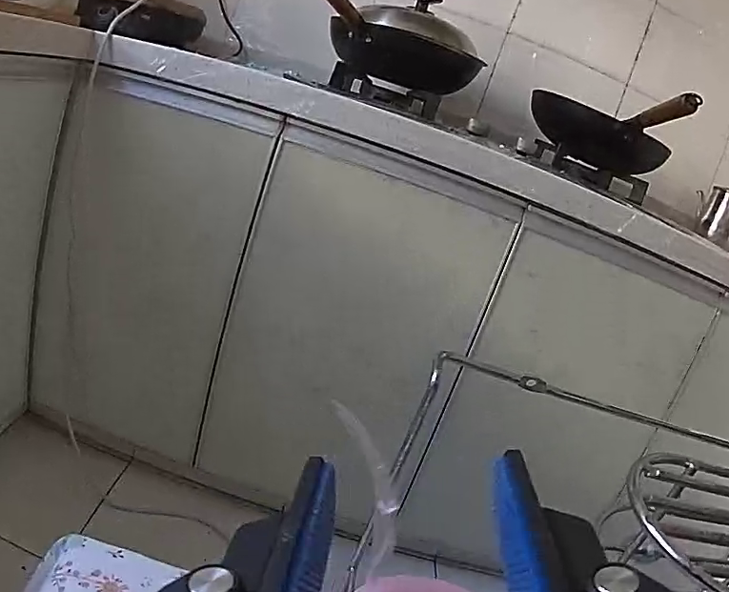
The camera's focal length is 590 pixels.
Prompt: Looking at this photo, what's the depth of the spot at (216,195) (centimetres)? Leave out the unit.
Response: 89.8

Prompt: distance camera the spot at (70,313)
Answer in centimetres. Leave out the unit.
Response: 97.6

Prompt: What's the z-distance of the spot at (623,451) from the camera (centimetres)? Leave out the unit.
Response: 98.4

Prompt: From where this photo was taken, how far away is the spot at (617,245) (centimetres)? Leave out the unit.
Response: 87.4

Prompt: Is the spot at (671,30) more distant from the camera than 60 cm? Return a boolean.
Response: True

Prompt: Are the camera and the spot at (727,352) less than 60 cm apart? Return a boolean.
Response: False

